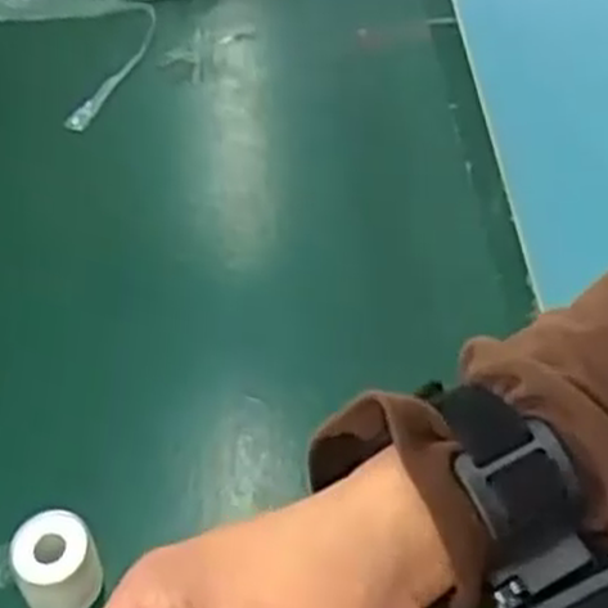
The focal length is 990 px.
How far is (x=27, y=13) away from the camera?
2.056 feet

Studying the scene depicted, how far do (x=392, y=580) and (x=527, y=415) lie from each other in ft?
0.22

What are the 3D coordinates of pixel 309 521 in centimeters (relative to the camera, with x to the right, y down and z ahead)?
(0.1, 6.5, 30.4)

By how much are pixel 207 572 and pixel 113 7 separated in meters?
0.42

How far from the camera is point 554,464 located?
0.32m

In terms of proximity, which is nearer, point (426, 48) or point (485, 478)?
point (485, 478)

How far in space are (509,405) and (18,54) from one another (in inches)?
19.87

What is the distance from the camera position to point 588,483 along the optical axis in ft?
1.06

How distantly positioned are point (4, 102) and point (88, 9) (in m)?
0.15

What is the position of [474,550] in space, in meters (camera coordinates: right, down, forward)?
(0.053, 0.077, 0.321)

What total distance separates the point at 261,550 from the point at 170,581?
2.9 centimetres

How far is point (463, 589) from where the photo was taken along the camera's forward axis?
32.3 cm

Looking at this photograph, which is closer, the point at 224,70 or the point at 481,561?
the point at 481,561

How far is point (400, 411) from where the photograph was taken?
1.015ft

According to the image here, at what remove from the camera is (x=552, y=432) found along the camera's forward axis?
12.54 inches

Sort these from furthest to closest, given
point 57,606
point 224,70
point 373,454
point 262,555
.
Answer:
point 224,70 > point 57,606 > point 373,454 > point 262,555

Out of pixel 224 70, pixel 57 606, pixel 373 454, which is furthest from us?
pixel 224 70

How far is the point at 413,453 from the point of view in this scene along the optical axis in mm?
310

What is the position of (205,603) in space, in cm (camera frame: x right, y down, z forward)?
(-2.9, 8.7, 29.5)

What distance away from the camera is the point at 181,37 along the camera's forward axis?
638mm

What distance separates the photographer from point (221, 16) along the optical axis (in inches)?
24.98

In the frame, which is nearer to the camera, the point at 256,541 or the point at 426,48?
the point at 256,541

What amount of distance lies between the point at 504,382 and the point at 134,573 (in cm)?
13.0
